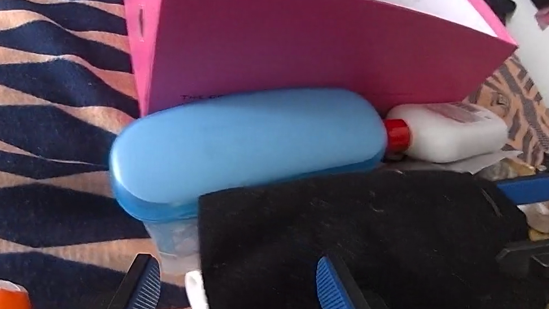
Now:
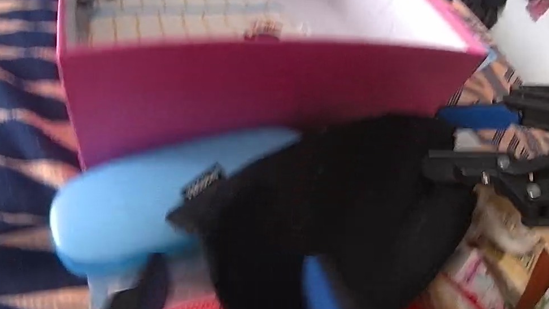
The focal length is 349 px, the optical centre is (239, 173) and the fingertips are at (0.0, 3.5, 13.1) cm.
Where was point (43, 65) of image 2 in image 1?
[91, 15]
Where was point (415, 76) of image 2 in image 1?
[454, 56]
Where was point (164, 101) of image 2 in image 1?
[240, 47]
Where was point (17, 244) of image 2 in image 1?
[66, 185]
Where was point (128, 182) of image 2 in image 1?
[203, 123]
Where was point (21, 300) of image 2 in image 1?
[66, 251]
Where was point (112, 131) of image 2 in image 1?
[187, 72]
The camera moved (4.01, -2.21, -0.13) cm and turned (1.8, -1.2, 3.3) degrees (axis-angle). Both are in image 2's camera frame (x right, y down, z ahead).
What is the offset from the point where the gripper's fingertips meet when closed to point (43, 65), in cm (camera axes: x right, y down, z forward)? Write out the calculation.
Same point in image 1: (91, 15)
Lens distortion: too large to triangulate
Depth by eye: about 23.7 cm
Right of the camera: about -15.6 cm
Down from the camera: about -8.7 cm
From the fingertips = (right, down, depth) - fingertips = (-15.6, -8.7, 23.7) - (0.0, 3.5, 13.1) = (-15.6, -12.2, 10.6) cm
Between the fingers? no
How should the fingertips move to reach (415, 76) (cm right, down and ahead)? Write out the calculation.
Same point in image 1: (454, 56)
Lens distortion: too large to triangulate
Depth by eye: about 21.1 cm
Right of the camera: about 12.1 cm
Down from the camera: about -6.7 cm
From the fingertips = (right, down, depth) - fingertips = (12.1, -6.7, 21.1) - (0.0, 3.5, 13.1) = (12.1, -10.2, 8.0) cm
Between the fingers? no
